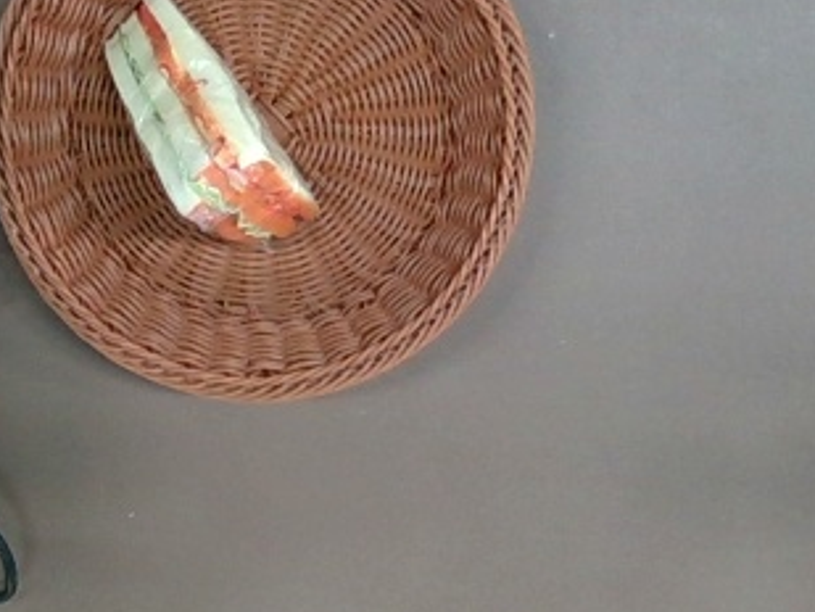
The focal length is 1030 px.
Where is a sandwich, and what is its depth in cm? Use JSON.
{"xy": [204, 122], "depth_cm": 48.6}
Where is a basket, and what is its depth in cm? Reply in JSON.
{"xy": [428, 214], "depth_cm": 58.9}
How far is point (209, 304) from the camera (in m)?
0.602
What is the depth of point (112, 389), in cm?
62.6
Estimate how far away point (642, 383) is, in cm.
62.5
